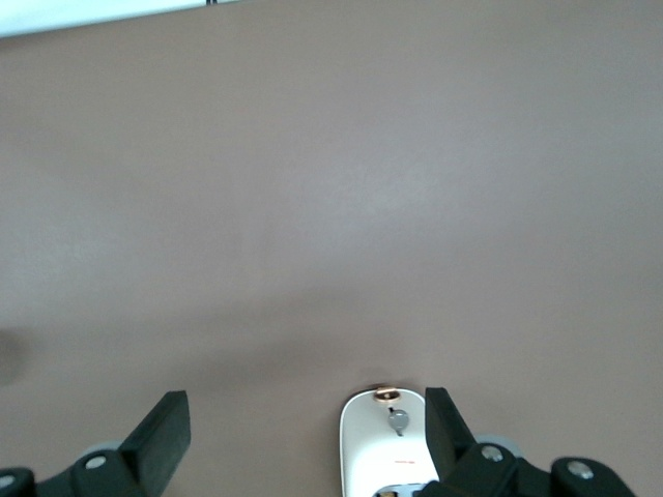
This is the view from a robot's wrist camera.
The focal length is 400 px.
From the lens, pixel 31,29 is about 59 cm away.
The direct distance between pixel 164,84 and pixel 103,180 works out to 17 cm.
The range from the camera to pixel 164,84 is 60 cm.
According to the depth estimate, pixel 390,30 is 59 cm from the camera.
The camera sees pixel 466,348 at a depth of 61 cm.
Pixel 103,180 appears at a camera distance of 60 cm.
